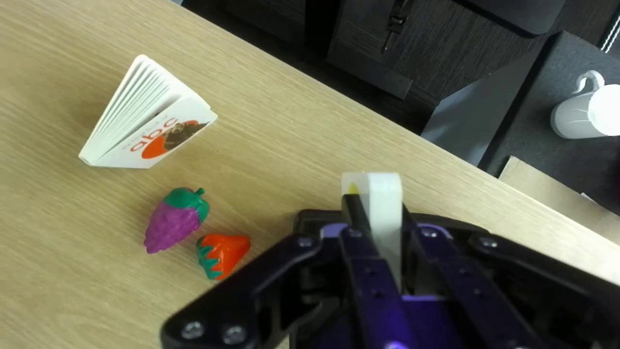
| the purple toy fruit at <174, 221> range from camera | 32 cm. |
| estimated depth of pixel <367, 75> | 114 cm. |
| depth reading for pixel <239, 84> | 37 cm. |
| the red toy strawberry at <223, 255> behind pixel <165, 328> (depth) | 24 cm. |
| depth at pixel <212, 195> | 37 cm. |
